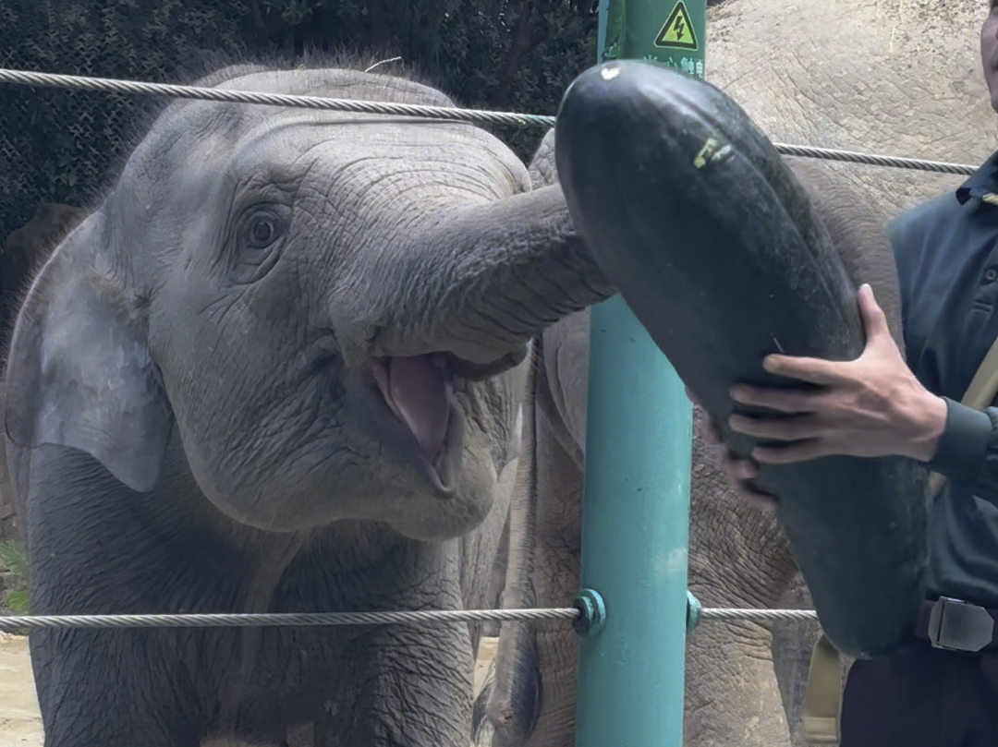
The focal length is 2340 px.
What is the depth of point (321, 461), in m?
2.848
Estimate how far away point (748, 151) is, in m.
1.975
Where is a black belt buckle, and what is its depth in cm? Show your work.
Location: (959, 625)
Opposite edges: (930, 619), (993, 632)
Apparent size = √((993 − 930)² + (632 − 619)²) = 64 px
Physical size ≈ 6.1 cm
Depth = focal length × physical size / apparent size = 2340 × 6.1 / 64 = 223.0 cm
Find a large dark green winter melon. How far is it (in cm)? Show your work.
Location: (743, 308)
Opposite edges: (611, 65), (906, 627)
Apparent size = √((906 − 611)² + (627 − 65)²) = 635 px
Physical size ≈ 53.9 cm
Depth = focal length × physical size / apparent size = 2340 × 53.9 / 635 = 198.6 cm
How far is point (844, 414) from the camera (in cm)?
199.4
